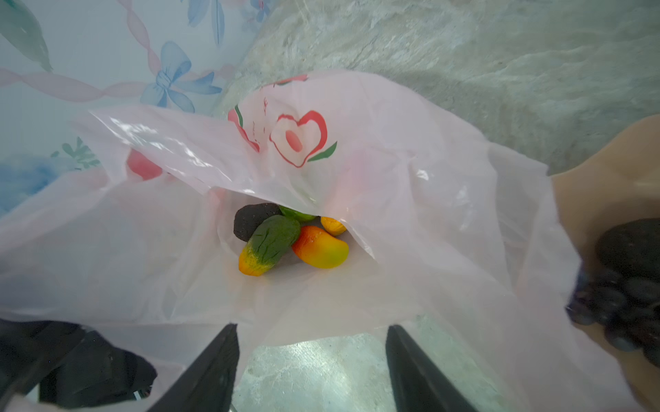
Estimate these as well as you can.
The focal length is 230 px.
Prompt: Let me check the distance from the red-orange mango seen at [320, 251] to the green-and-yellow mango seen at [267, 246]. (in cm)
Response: 6.3

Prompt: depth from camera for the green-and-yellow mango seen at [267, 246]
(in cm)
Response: 26.5

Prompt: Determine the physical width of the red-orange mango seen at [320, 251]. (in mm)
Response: 43

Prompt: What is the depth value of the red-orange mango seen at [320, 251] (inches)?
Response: 10.9

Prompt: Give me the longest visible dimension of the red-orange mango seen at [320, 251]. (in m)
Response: 0.063

